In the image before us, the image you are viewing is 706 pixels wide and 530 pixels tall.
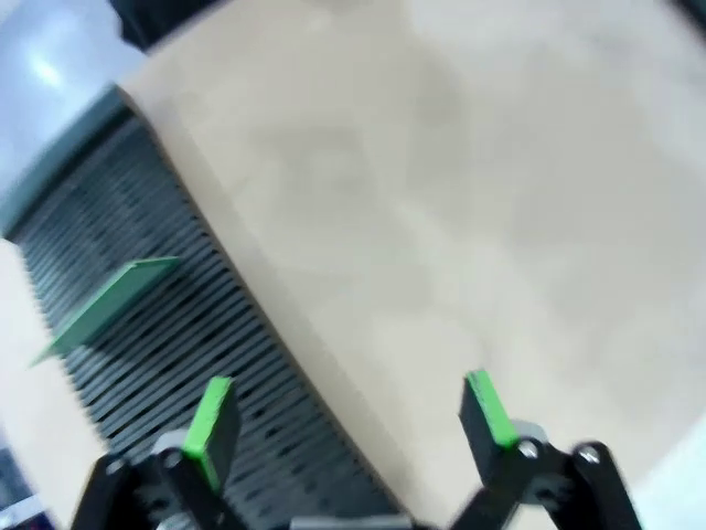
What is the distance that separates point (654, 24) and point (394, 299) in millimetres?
421

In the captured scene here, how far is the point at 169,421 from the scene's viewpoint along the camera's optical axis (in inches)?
10.23

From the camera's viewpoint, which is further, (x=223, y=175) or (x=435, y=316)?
(x=223, y=175)

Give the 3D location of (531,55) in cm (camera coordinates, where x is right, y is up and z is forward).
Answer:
(15.7, 18.8, 29.0)

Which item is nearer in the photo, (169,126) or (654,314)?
(654,314)

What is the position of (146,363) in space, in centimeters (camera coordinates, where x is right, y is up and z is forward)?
(-15.3, -6.9, 26.5)

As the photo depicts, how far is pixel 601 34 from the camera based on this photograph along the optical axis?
0.287 meters

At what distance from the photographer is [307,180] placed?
293 millimetres

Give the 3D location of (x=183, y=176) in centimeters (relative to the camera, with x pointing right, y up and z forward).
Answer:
(-13.8, 7.8, 30.2)

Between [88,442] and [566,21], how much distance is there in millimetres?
580

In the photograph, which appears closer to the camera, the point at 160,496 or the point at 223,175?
the point at 160,496

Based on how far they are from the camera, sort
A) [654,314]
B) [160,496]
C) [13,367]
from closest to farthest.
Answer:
1. [160,496]
2. [654,314]
3. [13,367]

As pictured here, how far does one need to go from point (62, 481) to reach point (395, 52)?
496 millimetres

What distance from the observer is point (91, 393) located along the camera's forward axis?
0.266m

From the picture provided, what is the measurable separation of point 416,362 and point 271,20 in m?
0.321

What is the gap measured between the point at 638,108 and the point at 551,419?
0.283 m

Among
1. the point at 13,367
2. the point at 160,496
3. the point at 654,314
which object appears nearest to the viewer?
the point at 160,496

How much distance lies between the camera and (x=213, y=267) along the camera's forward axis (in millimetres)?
270

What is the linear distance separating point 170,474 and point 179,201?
233 millimetres

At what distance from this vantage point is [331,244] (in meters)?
0.286

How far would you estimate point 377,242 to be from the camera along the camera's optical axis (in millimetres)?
283

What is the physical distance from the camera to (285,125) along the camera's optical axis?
0.982 ft

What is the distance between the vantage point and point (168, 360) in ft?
0.865
